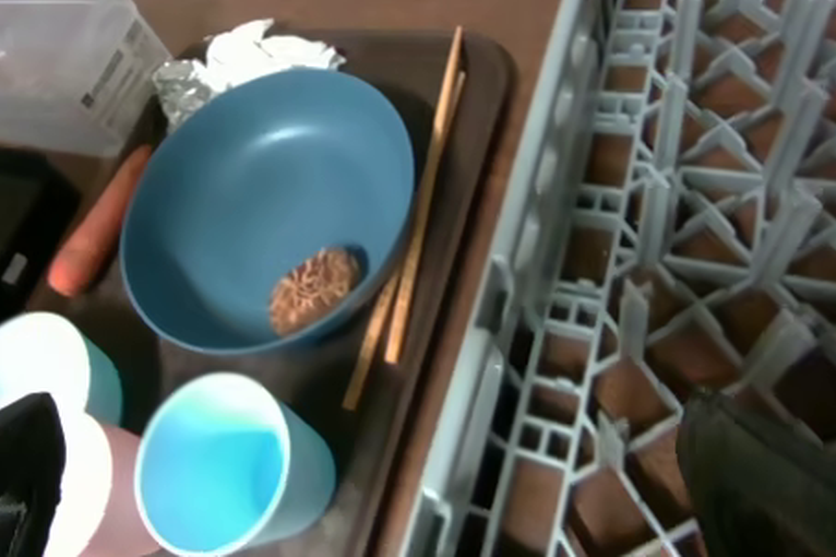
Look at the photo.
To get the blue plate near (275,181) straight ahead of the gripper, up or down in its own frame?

down

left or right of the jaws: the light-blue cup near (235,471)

left

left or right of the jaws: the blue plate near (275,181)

left

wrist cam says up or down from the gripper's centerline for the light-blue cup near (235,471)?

down

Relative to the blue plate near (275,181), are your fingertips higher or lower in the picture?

lower

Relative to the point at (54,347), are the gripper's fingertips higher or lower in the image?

lower

